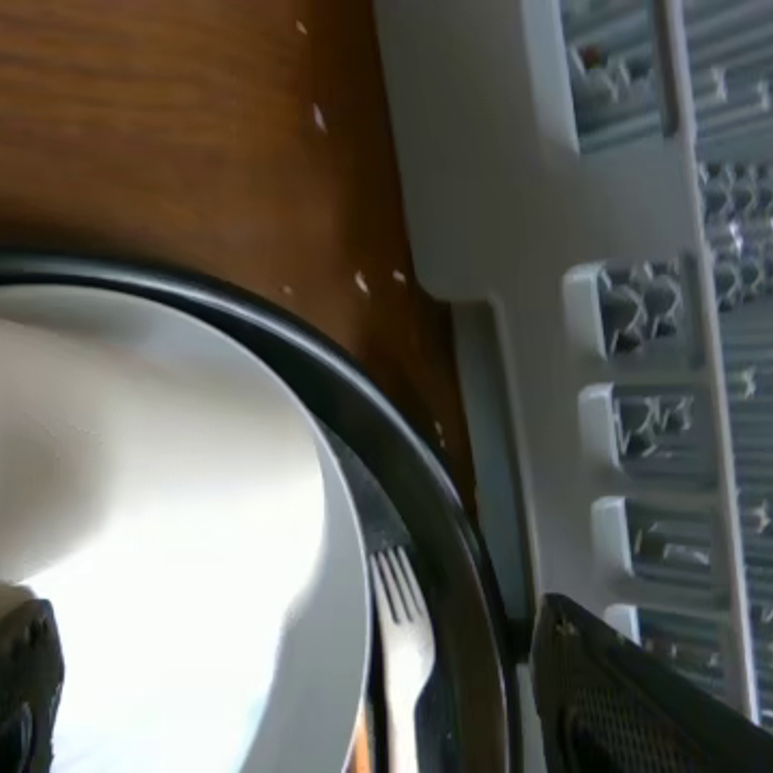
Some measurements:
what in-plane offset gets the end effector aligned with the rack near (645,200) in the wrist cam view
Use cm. right: 10.8 cm / up: 3.0 cm
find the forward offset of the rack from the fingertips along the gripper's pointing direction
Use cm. 14.8 cm
